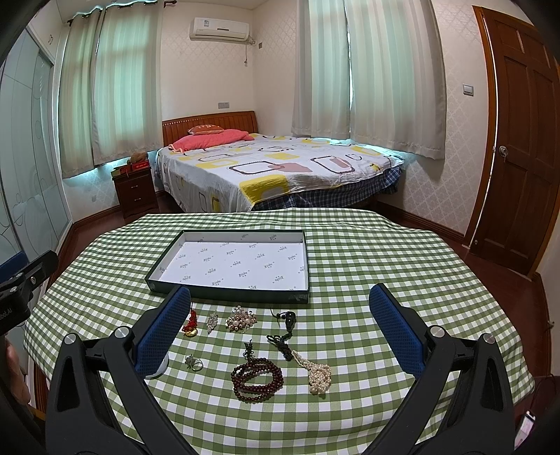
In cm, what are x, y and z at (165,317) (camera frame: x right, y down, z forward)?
(-5.0, 4.0, 7.8)

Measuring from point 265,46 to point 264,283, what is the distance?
322.8cm

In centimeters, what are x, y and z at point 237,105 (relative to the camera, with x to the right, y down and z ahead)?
(-61.5, -175.1, 275.7)

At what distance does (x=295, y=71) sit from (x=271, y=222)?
85.89 inches

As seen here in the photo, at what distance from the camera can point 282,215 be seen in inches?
28.50

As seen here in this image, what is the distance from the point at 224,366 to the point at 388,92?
193.8 cm

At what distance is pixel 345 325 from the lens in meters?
0.32

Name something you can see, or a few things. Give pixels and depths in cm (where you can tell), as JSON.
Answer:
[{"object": "dark red bead bracelet", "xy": [257, 380]}, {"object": "pearl brooch", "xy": [240, 319], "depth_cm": 32.9}, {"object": "dark cord", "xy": [282, 347]}, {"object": "shallow dark tray", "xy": [228, 295], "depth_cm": 36.8}, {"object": "ring", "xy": [194, 362]}]

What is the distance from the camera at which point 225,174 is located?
93.0cm

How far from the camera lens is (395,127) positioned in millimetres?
1423

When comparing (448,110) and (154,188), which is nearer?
(448,110)

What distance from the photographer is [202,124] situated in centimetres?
249.0

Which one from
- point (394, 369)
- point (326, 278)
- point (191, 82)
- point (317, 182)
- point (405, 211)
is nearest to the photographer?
point (394, 369)

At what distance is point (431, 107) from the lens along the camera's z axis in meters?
1.13

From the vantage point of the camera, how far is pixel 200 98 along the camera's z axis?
7.827 feet

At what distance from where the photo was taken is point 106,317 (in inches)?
11.97

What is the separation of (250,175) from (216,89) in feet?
7.93

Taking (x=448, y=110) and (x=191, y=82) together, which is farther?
(x=191, y=82)
